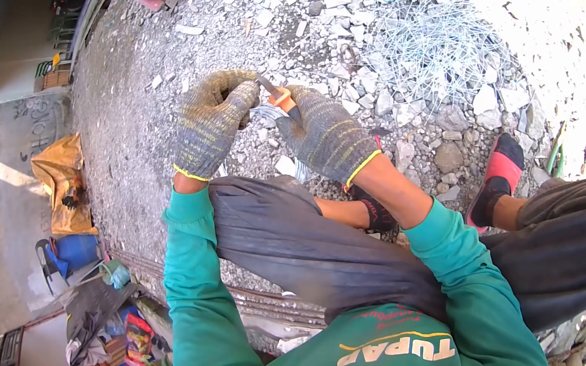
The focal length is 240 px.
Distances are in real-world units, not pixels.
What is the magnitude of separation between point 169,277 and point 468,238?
0.435 metres

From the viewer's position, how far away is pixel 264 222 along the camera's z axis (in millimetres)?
366

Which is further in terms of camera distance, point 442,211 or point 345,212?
point 345,212

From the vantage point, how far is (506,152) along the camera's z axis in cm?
41.1

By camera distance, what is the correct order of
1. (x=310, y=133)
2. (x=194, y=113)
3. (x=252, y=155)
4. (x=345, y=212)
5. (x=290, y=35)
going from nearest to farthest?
(x=194, y=113), (x=310, y=133), (x=345, y=212), (x=290, y=35), (x=252, y=155)

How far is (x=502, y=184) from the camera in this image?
1.271 feet

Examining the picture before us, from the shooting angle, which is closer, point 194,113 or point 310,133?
point 194,113

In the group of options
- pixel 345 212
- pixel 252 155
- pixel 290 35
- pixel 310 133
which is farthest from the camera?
pixel 252 155

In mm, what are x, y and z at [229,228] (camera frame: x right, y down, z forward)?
(-99, 71, 353)

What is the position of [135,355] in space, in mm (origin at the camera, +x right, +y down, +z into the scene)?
(-1683, 1797, 1557)

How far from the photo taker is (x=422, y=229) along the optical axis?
0.854ft

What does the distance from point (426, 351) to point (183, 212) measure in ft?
1.100

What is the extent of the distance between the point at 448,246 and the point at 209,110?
1.096ft

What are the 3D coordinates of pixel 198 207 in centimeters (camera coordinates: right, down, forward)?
(-12.3, 3.1, 28.8)

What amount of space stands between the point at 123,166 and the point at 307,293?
2013 mm

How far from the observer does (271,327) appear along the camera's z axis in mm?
904

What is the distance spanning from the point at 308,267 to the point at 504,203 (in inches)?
16.57

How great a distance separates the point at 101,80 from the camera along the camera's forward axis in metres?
1.821

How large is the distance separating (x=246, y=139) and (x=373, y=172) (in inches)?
27.10

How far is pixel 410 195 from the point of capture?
253mm

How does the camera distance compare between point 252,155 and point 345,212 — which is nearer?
point 345,212

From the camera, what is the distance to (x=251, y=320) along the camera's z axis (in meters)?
0.989

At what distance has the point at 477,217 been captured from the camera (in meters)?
0.457
